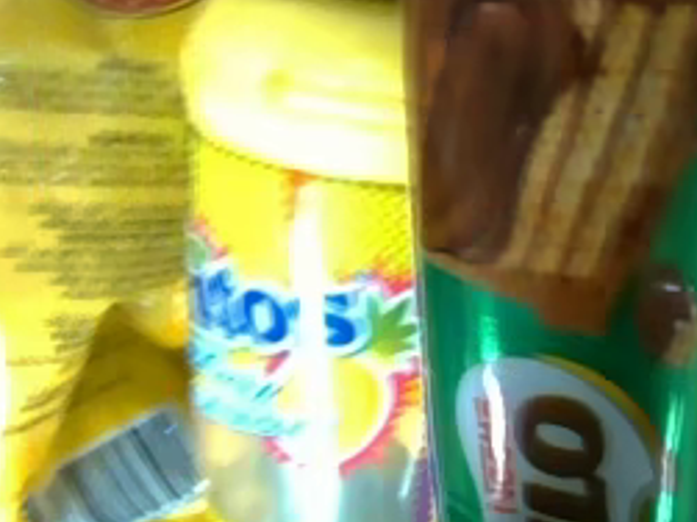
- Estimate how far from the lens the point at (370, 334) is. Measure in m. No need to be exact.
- About 0.12 m.
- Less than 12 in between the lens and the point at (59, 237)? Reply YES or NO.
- YES.
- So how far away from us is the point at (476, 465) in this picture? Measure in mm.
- The camera is 65 mm from the point at (476, 465).
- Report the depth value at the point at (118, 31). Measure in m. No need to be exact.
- It's about 0.14 m away.
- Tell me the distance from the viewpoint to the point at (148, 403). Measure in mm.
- Roughly 171 mm from the viewpoint.
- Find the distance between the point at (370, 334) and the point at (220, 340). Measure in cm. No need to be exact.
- ~2 cm
